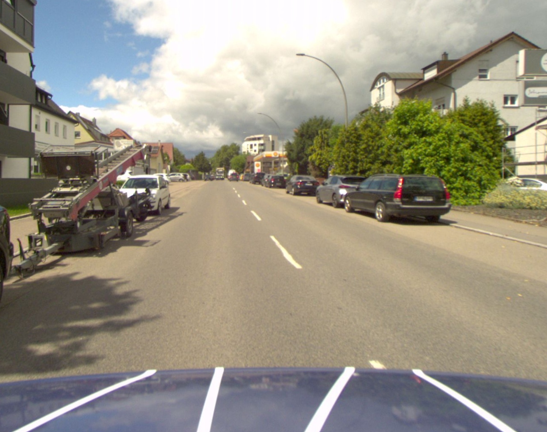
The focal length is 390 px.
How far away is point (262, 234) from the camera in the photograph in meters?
10.2

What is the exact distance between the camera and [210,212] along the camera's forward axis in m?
15.8

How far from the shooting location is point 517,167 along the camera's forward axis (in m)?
26.6

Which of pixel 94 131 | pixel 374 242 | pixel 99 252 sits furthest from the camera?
pixel 94 131

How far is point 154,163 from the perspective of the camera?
64.4m

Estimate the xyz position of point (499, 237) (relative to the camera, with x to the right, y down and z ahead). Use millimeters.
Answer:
(5482, 460, 10608)

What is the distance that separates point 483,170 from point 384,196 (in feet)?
26.3

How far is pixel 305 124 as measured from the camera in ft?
135

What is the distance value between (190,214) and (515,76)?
3410 centimetres

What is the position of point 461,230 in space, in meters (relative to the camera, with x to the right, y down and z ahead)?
(5.08, 0.31, 11.65)

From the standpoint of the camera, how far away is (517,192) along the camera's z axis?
14.9 meters

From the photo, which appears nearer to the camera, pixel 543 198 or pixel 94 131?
pixel 543 198

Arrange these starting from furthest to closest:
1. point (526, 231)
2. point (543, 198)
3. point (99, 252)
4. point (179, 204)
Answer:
1. point (179, 204)
2. point (543, 198)
3. point (526, 231)
4. point (99, 252)

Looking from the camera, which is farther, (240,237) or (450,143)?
(450,143)

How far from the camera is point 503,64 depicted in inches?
1403

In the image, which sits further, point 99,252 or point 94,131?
point 94,131

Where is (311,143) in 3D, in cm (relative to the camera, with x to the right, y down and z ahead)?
(348, -733, 3865)

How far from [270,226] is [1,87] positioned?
13.6m

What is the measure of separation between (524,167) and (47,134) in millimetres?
36962

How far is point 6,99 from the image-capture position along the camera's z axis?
16.5 meters

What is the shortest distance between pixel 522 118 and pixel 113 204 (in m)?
38.2

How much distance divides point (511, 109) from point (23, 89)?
125 feet

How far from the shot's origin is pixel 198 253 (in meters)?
8.04
